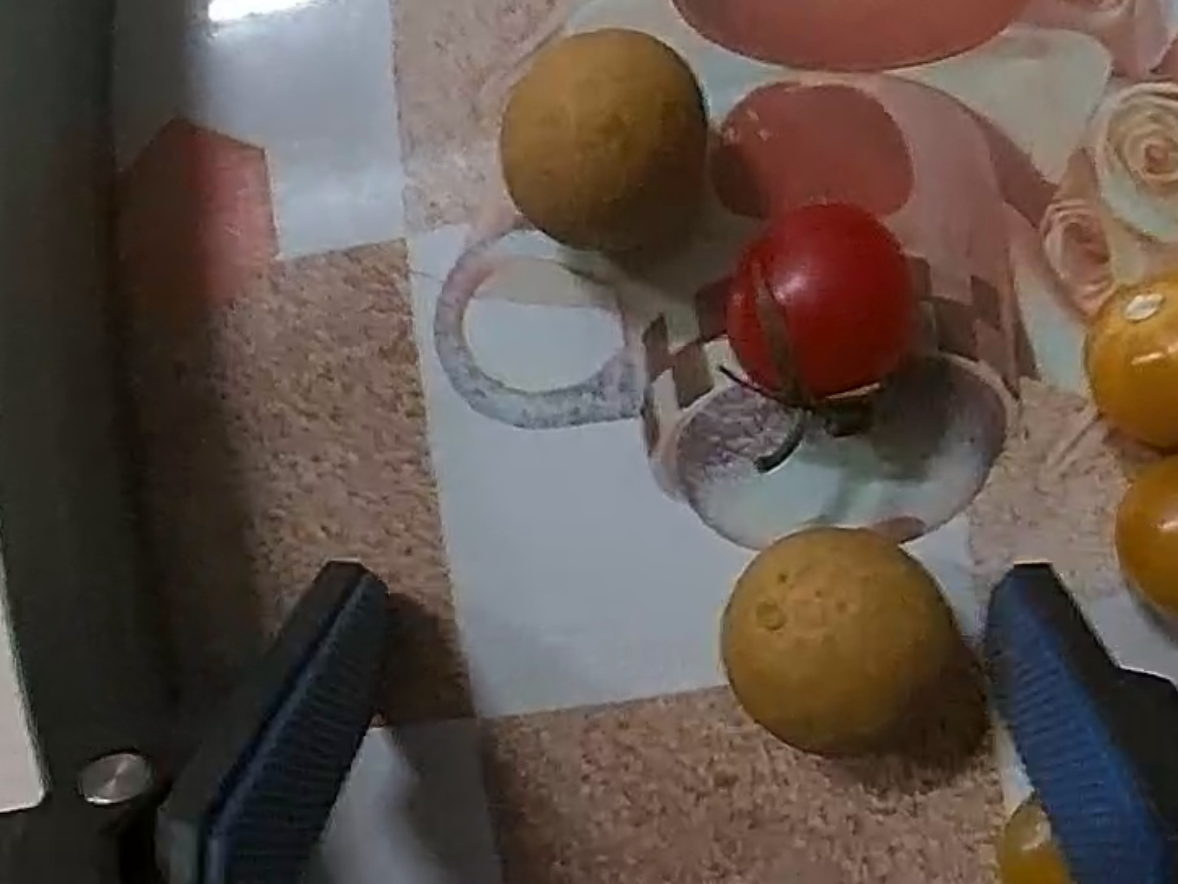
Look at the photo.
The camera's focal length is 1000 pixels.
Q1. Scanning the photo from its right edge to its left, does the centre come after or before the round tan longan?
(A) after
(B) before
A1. A

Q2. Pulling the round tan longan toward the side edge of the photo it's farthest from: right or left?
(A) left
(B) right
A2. A

